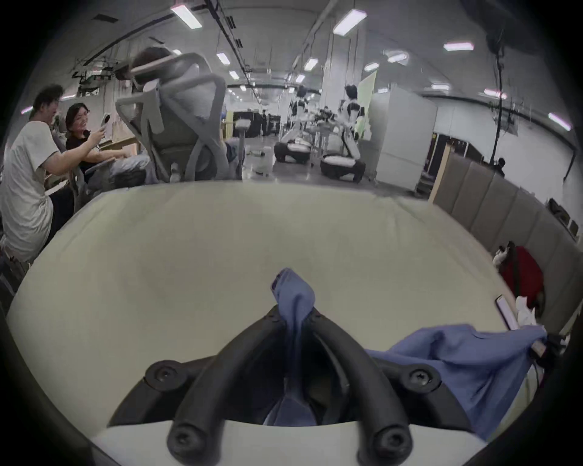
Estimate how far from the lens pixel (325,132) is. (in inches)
116.7in
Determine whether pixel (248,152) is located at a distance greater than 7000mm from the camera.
No
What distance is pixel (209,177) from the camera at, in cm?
78.6cm
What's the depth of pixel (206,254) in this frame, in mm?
318mm
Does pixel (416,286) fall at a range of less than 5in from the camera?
No
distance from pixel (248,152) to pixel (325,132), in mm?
1890mm
